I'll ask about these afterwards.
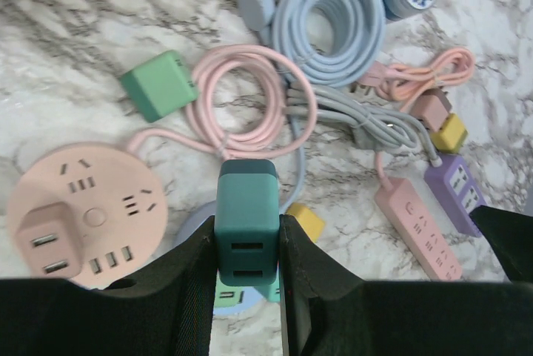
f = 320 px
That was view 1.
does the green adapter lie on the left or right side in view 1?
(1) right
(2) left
2
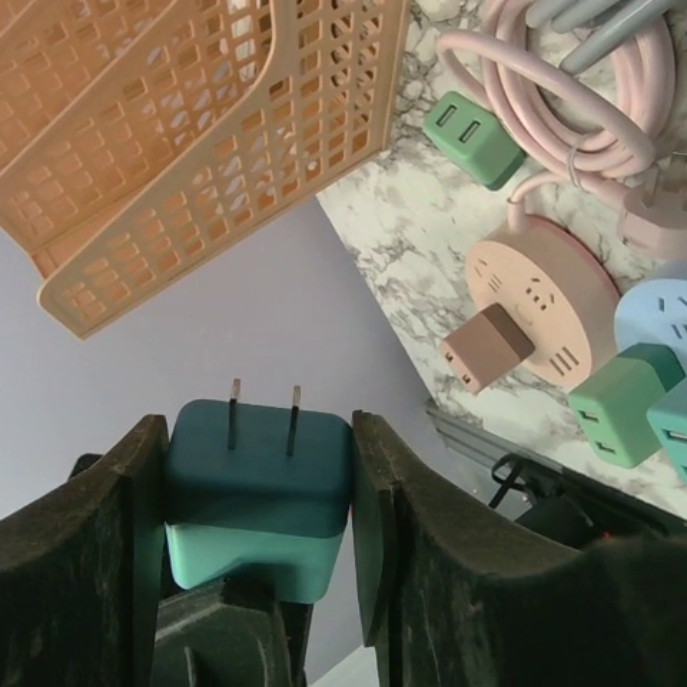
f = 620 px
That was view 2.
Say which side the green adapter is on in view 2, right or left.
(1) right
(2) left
1
